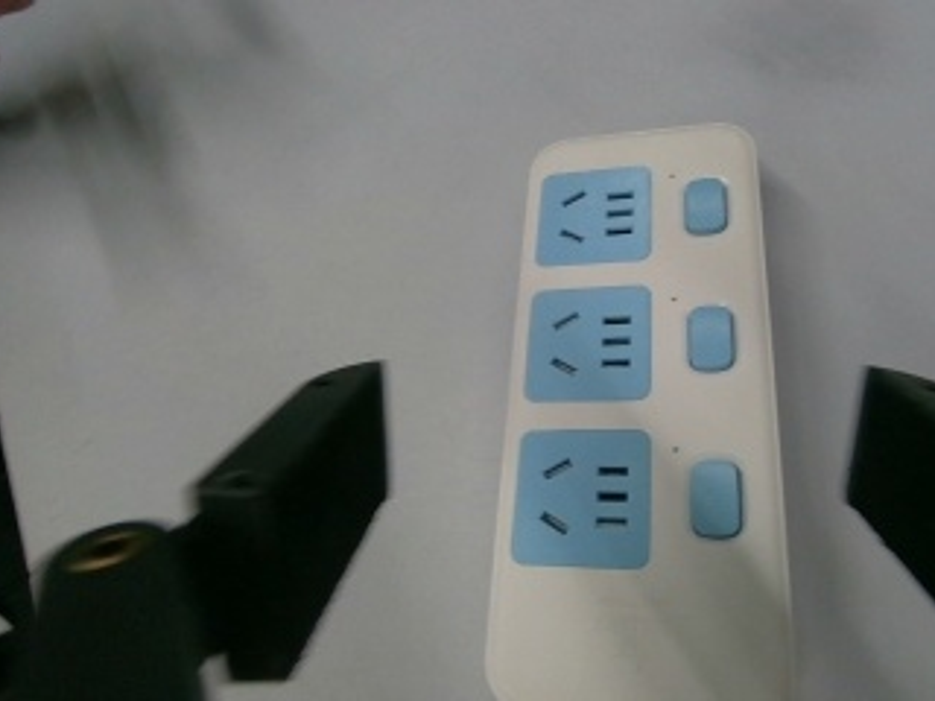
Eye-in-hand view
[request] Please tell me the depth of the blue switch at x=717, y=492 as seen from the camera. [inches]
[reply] About 6.0 in
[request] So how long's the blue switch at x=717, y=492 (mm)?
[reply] About 18 mm
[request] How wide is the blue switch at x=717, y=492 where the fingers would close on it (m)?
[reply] About 0.012 m
